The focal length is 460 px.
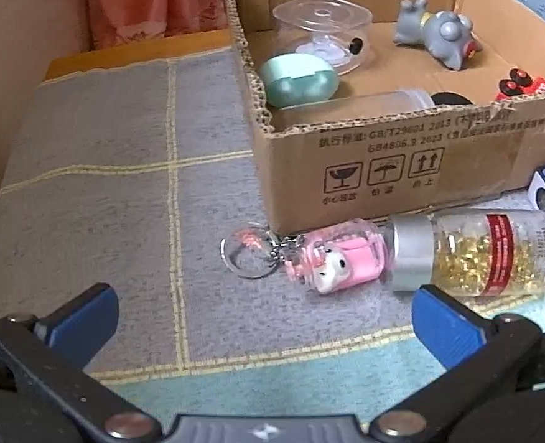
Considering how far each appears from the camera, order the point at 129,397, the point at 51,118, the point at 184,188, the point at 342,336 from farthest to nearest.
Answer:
the point at 51,118, the point at 184,188, the point at 342,336, the point at 129,397

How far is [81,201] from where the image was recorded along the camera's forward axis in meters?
0.285

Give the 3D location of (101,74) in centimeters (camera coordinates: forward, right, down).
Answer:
(38.9, -15.8, -13.3)

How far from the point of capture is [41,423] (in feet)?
0.189

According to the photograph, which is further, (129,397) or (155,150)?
(155,150)

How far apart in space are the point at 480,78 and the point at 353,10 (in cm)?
12.0

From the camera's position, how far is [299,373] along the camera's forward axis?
0.700 feet

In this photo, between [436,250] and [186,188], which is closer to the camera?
[436,250]

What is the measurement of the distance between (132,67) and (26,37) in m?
0.214

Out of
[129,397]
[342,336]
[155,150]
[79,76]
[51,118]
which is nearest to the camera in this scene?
[129,397]

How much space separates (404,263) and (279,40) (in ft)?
0.737

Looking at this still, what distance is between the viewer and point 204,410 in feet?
0.662

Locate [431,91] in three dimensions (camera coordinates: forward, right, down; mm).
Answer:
(329, 122, -97)

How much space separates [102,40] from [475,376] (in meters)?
0.840

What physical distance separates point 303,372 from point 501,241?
114 mm

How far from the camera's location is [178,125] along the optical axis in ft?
1.104

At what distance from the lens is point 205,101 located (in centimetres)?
35.8

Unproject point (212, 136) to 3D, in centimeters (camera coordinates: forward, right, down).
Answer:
(32.9, -4.3, -6.1)

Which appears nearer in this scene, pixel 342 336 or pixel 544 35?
pixel 342 336

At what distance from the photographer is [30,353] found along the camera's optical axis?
81 mm

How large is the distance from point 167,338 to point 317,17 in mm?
267

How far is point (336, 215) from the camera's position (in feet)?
0.838

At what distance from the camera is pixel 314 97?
0.308 meters
